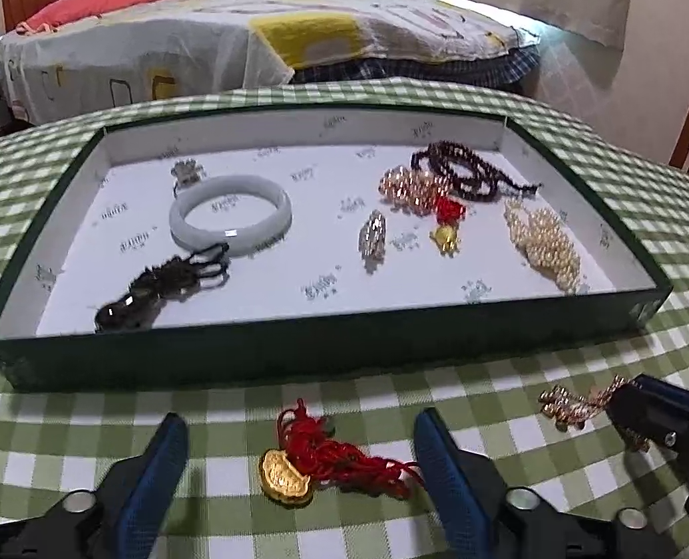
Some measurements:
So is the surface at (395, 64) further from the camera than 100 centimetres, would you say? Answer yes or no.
no
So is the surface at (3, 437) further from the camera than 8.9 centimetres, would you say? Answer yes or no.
yes
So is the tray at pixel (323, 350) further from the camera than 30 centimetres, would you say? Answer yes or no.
no
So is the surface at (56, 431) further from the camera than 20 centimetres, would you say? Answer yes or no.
no
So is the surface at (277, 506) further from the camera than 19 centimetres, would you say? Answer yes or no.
no
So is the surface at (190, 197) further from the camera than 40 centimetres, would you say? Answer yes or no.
no
